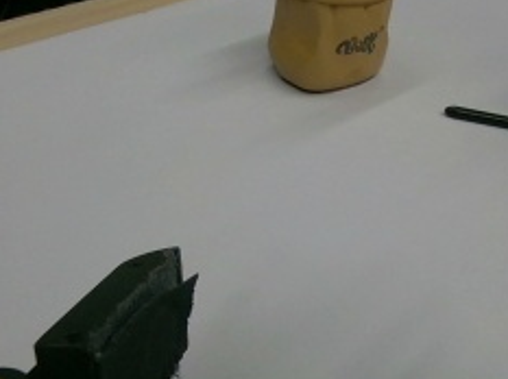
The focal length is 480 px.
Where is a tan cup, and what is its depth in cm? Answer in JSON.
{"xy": [328, 33], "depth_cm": 29.6}
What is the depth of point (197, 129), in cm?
29.2
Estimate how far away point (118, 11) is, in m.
0.438
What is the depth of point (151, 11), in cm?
39.4
